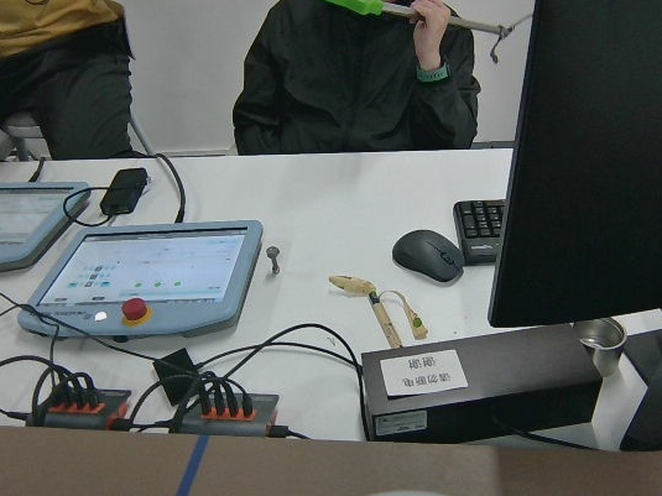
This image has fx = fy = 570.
(1) Is pixel 637,220 nearer than 600 mm to the camera or not? True or false?
Solution: true
(2) Is pixel 156,473 nearer than 800 mm to the camera or not? True or false?
Solution: true
(3) Is pixel 196,320 nearer than 500 mm to the camera or not? True or false?
Solution: false
(4) Is pixel 481,381 nearer than 400 mm to the camera or not? True or false?
Solution: false
(5) Is pixel 590,196 nearer than 200 mm to the camera or not? True or false?
Solution: false
